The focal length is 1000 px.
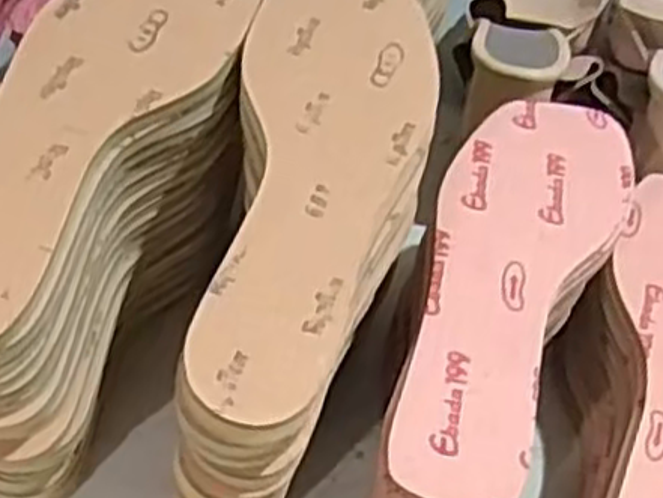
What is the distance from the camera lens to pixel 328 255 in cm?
37.4

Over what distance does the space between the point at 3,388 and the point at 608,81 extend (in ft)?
1.544

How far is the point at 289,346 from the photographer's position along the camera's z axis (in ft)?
1.153

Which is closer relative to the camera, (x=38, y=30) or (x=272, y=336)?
(x=272, y=336)

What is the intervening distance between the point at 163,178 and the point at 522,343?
0.181m

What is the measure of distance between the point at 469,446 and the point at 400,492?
3.4 centimetres

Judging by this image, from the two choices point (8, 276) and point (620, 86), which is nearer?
point (8, 276)

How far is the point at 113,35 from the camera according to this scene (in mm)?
437

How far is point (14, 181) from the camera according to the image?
0.385m

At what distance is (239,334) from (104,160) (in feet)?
0.354

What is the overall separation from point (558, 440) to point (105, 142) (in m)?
0.316

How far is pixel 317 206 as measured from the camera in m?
0.386

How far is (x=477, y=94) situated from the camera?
0.598 metres

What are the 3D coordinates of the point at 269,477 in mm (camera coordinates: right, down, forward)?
(-25, 91, 393)

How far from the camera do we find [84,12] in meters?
0.442

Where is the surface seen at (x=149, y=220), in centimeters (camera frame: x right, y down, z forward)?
(-8.9, -1.4, 48.7)

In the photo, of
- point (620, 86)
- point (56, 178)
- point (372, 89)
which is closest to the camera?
point (56, 178)

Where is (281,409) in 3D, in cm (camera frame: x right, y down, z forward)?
(-1.7, 5.5, 34.0)

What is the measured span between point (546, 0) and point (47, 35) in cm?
37.9

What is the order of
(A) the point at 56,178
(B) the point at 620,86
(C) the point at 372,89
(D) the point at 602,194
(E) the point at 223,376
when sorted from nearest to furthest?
(E) the point at 223,376 → (A) the point at 56,178 → (C) the point at 372,89 → (D) the point at 602,194 → (B) the point at 620,86

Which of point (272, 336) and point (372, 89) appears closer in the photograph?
point (272, 336)

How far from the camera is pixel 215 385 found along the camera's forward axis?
33.9 cm

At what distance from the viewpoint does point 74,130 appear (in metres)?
0.405
